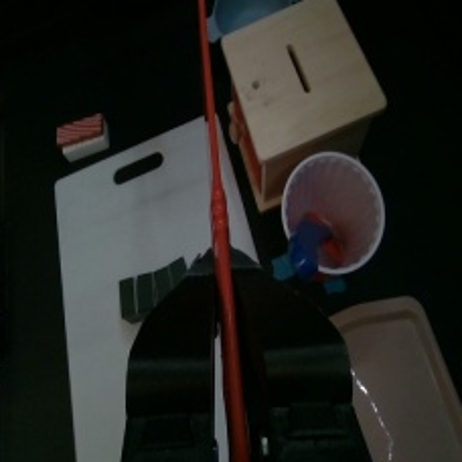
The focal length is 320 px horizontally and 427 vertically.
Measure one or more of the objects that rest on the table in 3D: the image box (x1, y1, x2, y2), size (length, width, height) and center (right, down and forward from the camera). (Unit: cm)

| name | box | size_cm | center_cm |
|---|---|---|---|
| red and white block | [57, 113, 109, 162] | [8.1, 3.5, 3.1] | [-23.7, -11.4, 49.8] |

